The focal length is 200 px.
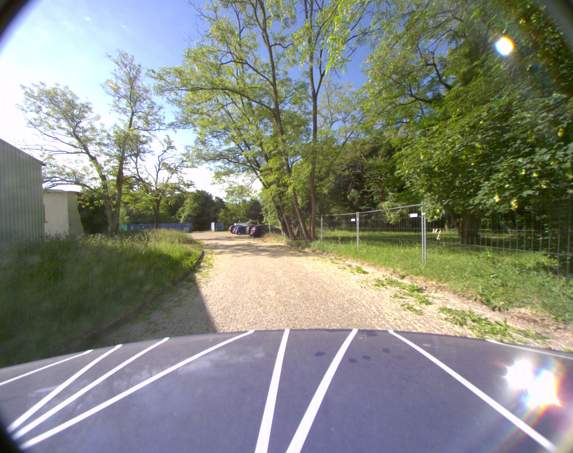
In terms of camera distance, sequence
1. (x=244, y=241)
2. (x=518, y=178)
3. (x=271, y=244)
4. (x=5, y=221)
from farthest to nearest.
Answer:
(x=244, y=241)
(x=271, y=244)
(x=5, y=221)
(x=518, y=178)

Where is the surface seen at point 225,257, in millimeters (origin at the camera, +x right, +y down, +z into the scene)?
(-3422, 1589, 11111)

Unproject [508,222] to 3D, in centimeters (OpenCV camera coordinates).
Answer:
(2050, -57, 1872)

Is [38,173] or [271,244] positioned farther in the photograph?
[271,244]

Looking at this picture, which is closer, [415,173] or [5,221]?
[415,173]

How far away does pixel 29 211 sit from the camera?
803 centimetres

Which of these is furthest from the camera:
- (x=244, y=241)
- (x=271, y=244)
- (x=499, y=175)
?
(x=244, y=241)

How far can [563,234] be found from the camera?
13.7ft

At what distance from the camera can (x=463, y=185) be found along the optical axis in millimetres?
3727

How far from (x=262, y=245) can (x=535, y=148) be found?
14.7 meters

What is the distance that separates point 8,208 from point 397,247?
1640cm

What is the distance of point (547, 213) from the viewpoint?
13.8 feet

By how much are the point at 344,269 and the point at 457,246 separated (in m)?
7.82

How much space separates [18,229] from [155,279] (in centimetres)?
707

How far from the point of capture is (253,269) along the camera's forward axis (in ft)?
25.4

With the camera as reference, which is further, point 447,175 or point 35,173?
point 35,173

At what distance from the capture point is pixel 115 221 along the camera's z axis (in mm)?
17999

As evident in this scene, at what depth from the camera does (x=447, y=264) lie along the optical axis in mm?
6318

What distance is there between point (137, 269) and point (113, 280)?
63cm

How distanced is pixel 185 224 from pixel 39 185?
4493 cm

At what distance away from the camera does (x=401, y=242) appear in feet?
39.0

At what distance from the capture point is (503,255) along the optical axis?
23.9 ft

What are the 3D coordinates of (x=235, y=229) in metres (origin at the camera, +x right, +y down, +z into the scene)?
(-9.50, 0.23, 36.32)
